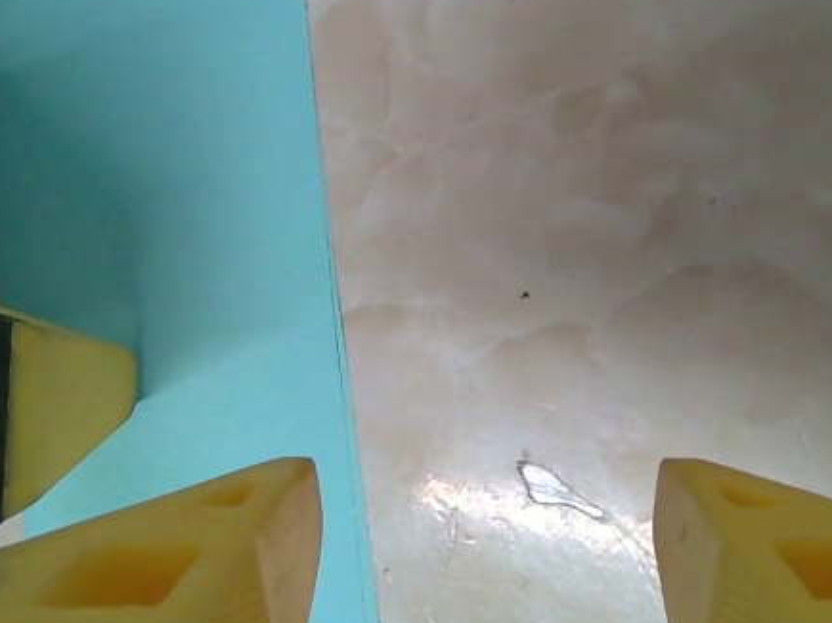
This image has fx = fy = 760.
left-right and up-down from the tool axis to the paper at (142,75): left: 0.081 metres, then up: 0.024 metres
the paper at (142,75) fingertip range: 0.136 metres
